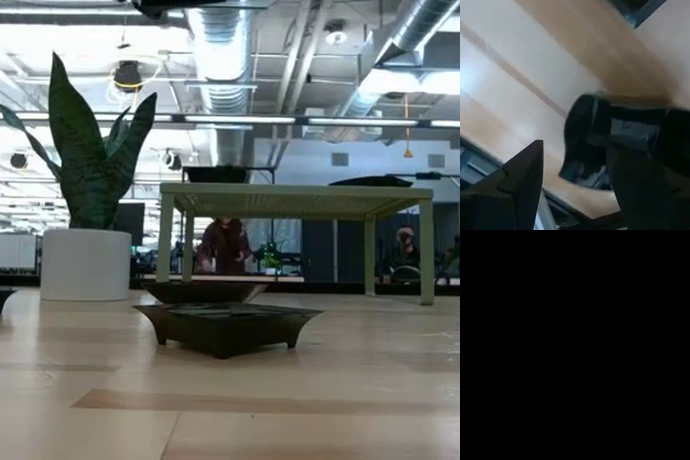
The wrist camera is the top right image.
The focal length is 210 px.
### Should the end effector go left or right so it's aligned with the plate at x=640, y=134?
Right.

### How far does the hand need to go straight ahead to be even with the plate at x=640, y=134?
3.4 centimeters.

